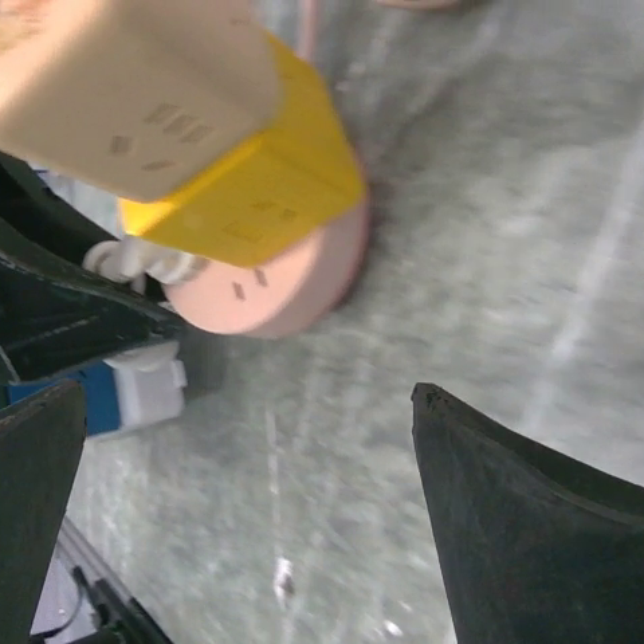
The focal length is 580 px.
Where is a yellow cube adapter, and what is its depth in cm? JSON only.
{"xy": [285, 181], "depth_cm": 17.5}
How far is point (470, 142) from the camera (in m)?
0.192
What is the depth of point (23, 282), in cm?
24.3
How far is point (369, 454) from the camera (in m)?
0.247
